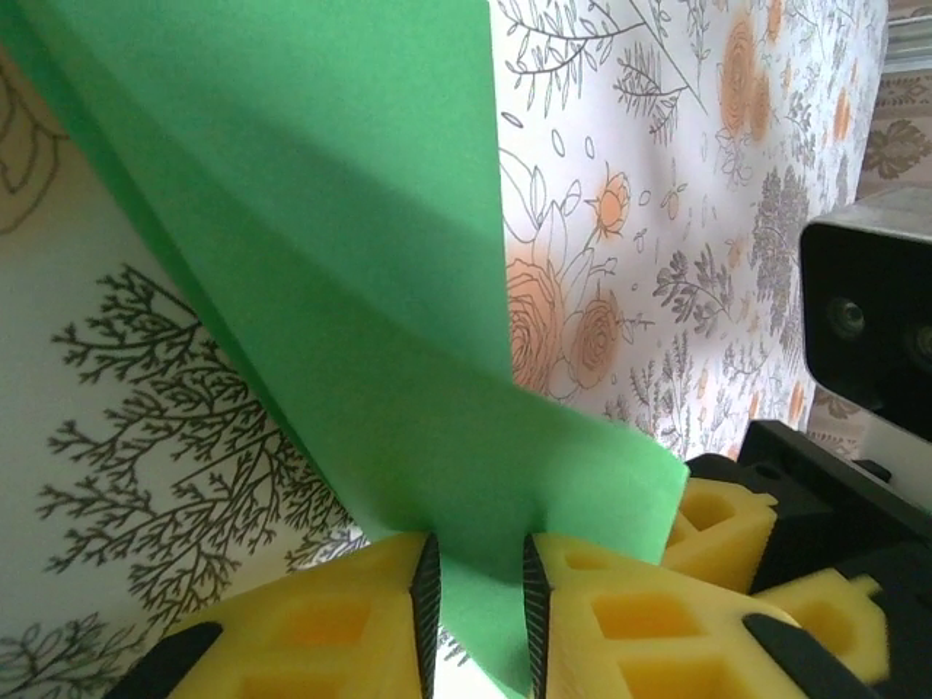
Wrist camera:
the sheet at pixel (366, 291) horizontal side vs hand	Left.
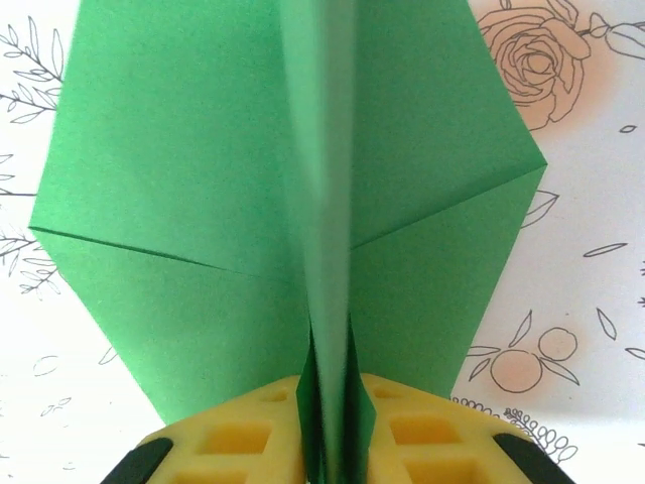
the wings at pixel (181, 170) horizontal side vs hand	Left.
